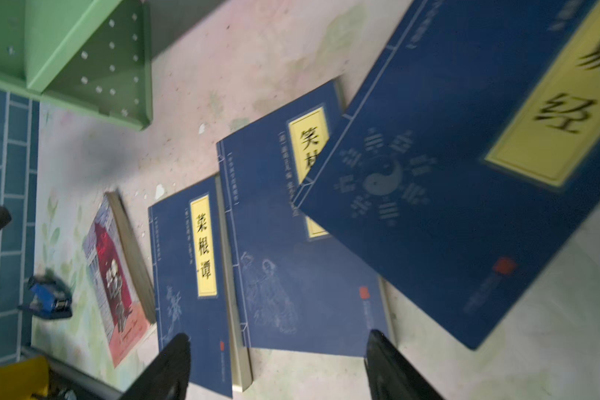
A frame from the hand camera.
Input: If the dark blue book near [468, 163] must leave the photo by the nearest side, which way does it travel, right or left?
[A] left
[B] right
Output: [B] right
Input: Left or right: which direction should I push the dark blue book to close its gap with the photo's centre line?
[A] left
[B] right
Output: [A] left
